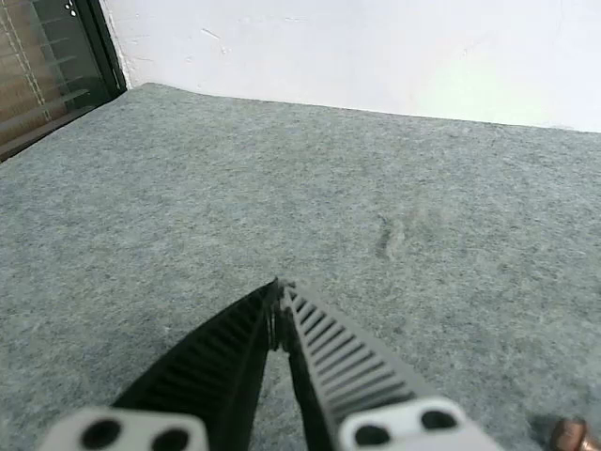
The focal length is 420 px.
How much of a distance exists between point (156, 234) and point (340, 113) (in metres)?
0.21

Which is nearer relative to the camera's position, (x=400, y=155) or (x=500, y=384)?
(x=500, y=384)

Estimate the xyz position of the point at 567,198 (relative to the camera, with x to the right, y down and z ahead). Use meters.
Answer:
(0.188, -0.019, 0.301)

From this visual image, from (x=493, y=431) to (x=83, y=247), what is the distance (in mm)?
249

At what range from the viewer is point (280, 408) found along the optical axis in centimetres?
19.2

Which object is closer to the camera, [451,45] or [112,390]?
[112,390]

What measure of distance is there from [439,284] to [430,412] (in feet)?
0.57

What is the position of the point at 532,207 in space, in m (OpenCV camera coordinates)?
(0.160, -0.013, 0.295)

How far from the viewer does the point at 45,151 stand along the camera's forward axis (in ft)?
1.17

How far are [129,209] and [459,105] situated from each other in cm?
29.2

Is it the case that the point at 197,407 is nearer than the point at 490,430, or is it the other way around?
the point at 197,407

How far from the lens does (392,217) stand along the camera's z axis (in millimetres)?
288

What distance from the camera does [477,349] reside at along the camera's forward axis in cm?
21.1

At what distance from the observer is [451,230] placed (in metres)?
0.28

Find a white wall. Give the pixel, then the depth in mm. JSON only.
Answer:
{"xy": [376, 48], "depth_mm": 367}

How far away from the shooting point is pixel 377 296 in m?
0.24

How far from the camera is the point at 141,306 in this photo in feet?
0.77

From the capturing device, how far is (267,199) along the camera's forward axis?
1.001 ft
